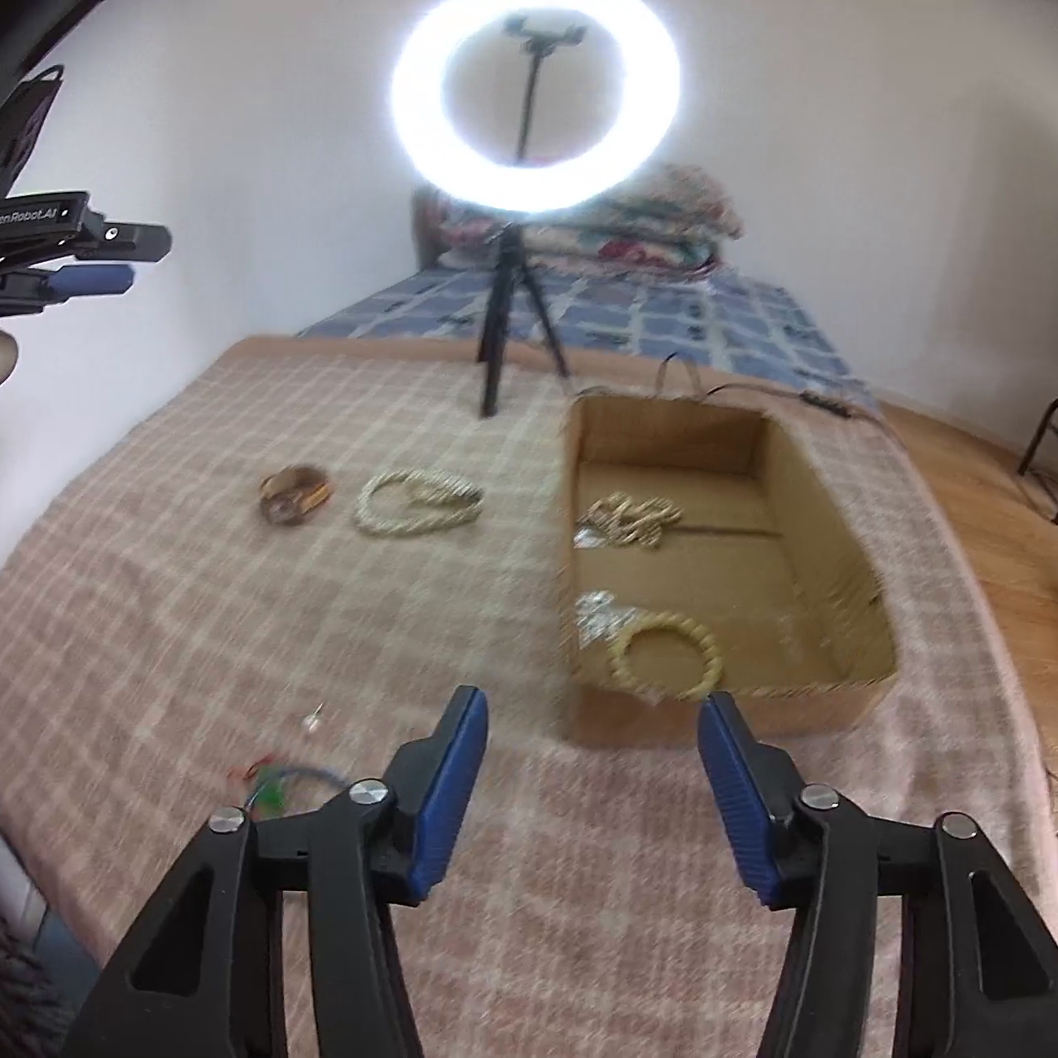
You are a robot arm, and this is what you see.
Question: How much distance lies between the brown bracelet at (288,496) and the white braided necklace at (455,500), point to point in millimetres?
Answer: 134

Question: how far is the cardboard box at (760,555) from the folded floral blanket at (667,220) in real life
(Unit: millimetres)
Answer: 994

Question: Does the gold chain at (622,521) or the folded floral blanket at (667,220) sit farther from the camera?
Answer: folded floral blanket

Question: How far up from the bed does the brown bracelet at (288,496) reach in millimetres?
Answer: 17

